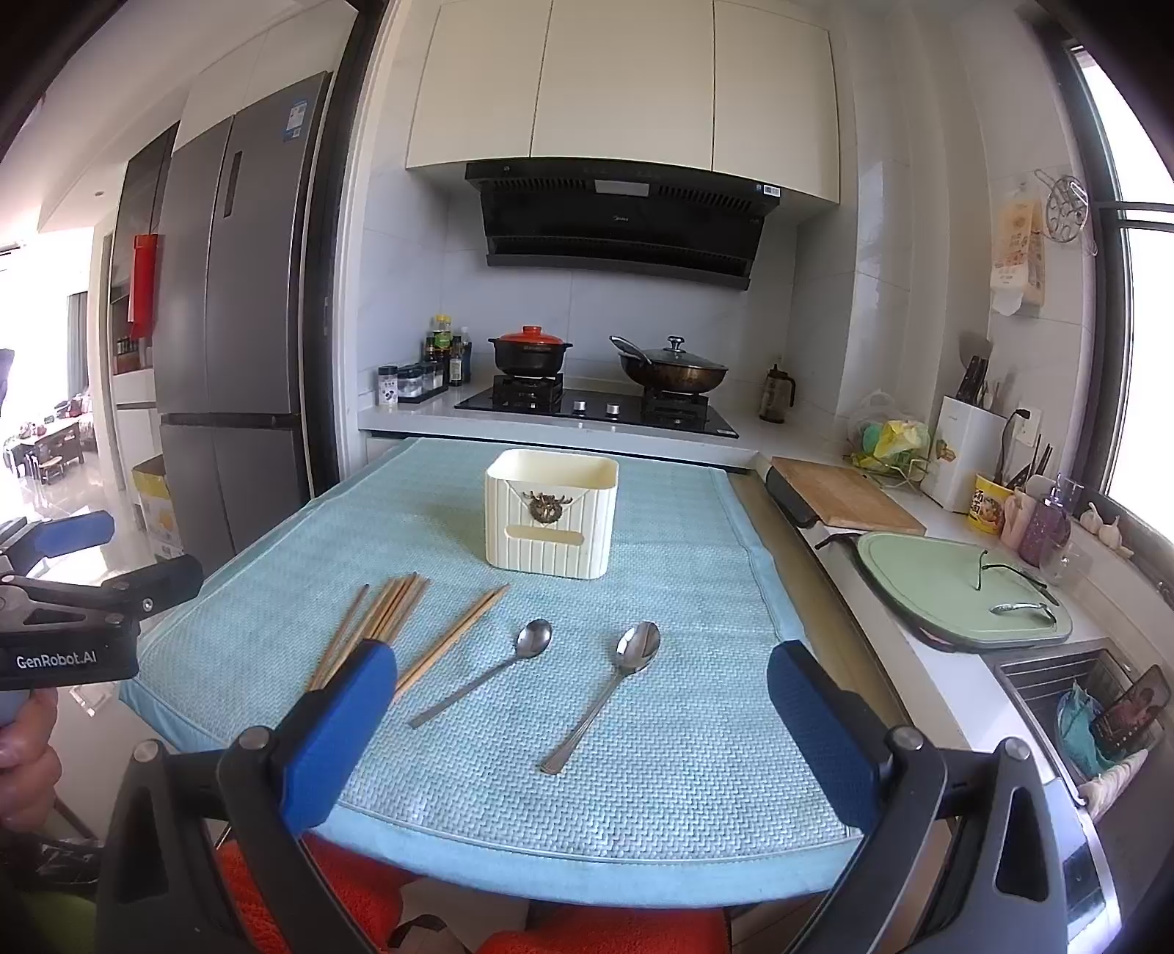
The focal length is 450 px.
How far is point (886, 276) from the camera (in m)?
0.86
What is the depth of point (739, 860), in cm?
23.6
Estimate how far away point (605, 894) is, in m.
0.22
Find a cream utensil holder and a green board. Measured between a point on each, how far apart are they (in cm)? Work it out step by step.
Cream utensil holder: at (548, 505), depth ~ 53.3 cm
Green board: at (927, 574), depth ~ 47.5 cm
Difference in the image plane ~ 51.6 cm
Depth difference = 53.3 - 47.5 = 5.8 cm
Total distance = sqrt(difference in the image plane**2 + depth difference**2) = sqrt(51.6**2 + 5.8**2) = 51.9 cm
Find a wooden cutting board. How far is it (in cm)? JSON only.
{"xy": [841, 494], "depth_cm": 71.8}
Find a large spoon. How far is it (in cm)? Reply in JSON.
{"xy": [637, 643], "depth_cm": 43.5}
